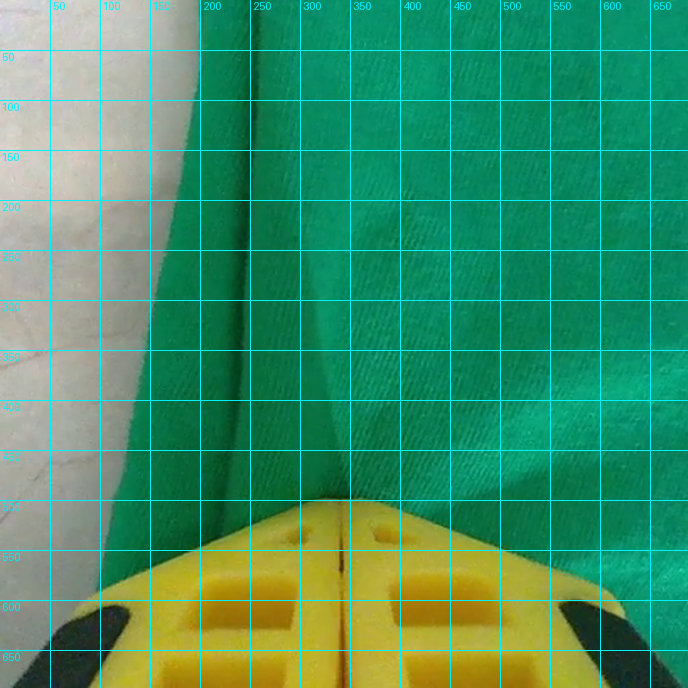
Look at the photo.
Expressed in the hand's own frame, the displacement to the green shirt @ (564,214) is 0.036 m to the right, 0.036 m up and 0.032 m forward.
